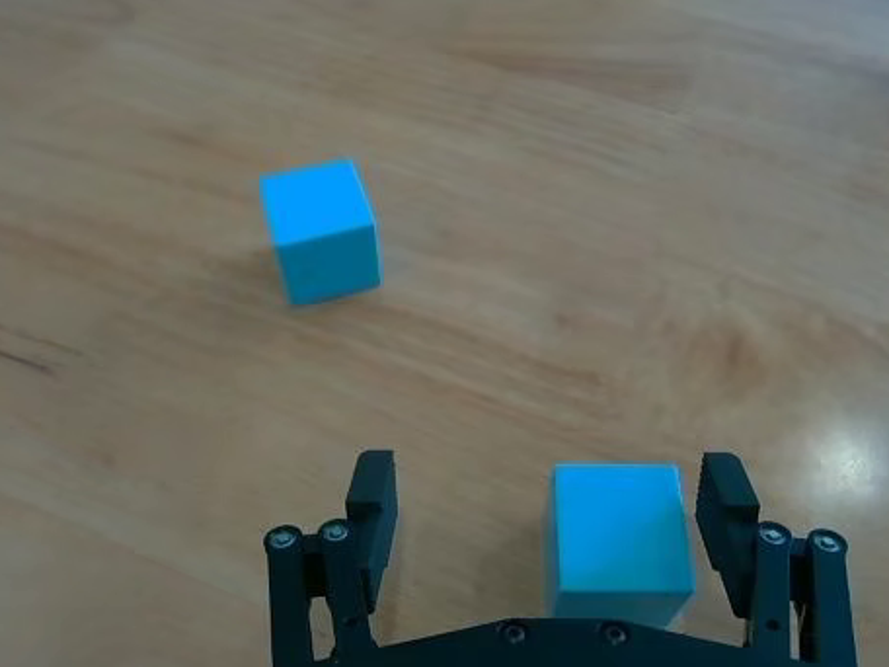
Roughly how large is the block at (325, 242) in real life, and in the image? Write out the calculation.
Physical size ≈ 4.1 cm
Endpoints: (310, 168), (336, 296)
Apparent size = √((336 − 310)² + (296 − 168)²) = 131 px
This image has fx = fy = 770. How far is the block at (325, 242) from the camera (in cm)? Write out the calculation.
Depth = focal length × physical size / apparent size = 770 × 4.1 / 131 = 24.1 cm
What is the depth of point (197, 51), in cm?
32.7
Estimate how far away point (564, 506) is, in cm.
17.5
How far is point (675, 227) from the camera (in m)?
0.273
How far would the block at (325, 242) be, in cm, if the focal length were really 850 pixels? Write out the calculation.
Depth = focal length × physical size / apparent size = 850 × 4.1 / 131 = 26.6 cm
